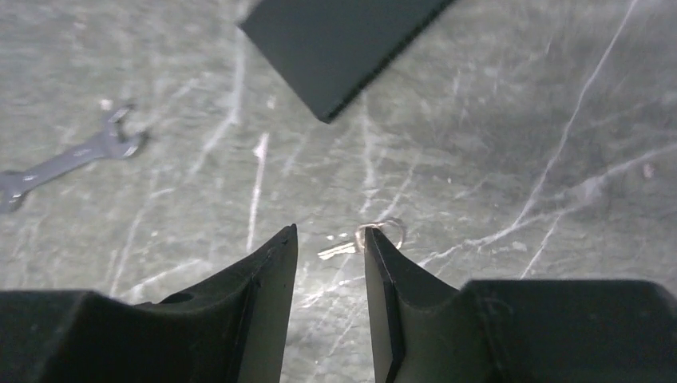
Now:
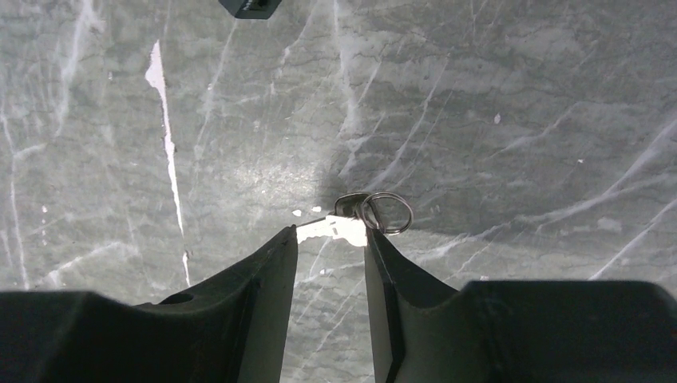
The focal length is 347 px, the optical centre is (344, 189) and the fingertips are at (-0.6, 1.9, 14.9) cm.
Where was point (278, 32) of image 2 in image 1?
[334, 131]
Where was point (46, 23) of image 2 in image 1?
[207, 120]
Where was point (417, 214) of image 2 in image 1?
[406, 238]
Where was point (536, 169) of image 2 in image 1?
[473, 210]
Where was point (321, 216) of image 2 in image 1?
[345, 239]
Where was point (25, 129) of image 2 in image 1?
[166, 178]
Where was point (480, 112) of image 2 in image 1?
[440, 176]
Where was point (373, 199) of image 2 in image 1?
[379, 227]
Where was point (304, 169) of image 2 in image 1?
[338, 208]
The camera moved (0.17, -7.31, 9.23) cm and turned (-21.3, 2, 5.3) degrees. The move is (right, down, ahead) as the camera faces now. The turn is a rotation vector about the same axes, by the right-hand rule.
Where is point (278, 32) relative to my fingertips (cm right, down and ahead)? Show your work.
In image 1: (334, 131)
Lens distortion: small
Corrected for the turn = (334, 131) rotated by (21.3, -2, -5.3) degrees = (307, -16)
Disparity in y = -16 - 32 = -48 px
Pixels from centre = -16 - 189 = -205 px
Depth = (focal length * move down - pixels from centre * move ahead) / disparity = (347 * (-7.31) - (-205) * 9.23) / (-48) = (-2536.57 - (-1892.15)) / (-48) = -644.42 / (-48) = 13.4 cm
Right of the camera = (x - centre x) * depth / focal length = (278 - 344) * 13.4 / 347 = -2.5 cm
Down from the camera = (y - centre y) * depth / focal length = (32 - 189) * 13.4 / 347 = -6.1 cm
From the fingertips = (right, down, depth) - fingertips = (-2.5, -6.1, 13.4) - (-0.6, 1.9, 14.9) = (-1.9, -8.0, -1.5) cm
Is that point where the fingertips would close? no
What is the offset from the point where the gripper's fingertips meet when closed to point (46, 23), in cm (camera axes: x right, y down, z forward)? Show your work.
In image 1: (207, 120)
Lens distortion: small
Corrected for the turn = (207, 120) rotated by (21.3, -2, -5.3) degrees = (156, -18)
Disparity in x = 156 - 46 = 110 px
Pixels from centre = 156 - 344 = -188 px
Depth = (focal length * move right - pixels from centre * move ahead) / disparity = (347 * 0.17 - (-188) * 9.23) / 110 = (58.99 - (-1735.24)) / 110 = 1794.23 / 110 = 16.3 cm
Right of the camera ~ -14.2 cm
Down from the camera ~ -8.0 cm
From the fingertips = (right, down, depth) - fingertips = (-14.2, -8.0, 16.3) - (-0.6, 1.9, 14.9) = (-13.6, -9.9, 1.4) cm
Is that point where the fingertips would close? no
